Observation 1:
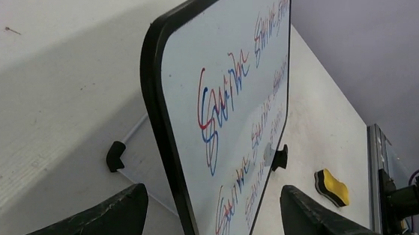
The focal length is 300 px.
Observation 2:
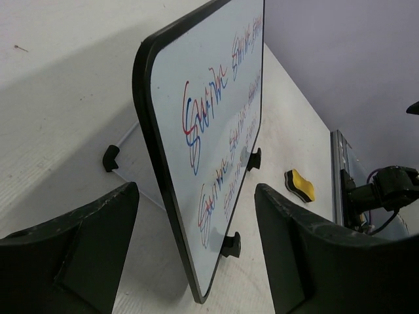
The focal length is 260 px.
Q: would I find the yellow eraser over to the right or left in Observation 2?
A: right
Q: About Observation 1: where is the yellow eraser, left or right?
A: right
